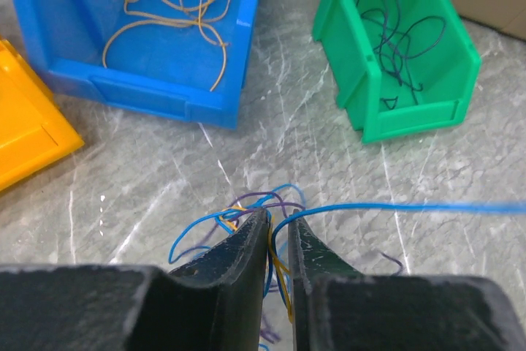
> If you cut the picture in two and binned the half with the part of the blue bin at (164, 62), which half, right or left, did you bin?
left
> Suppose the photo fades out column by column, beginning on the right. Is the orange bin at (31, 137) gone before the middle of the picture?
no
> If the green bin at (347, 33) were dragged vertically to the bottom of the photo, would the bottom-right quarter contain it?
yes
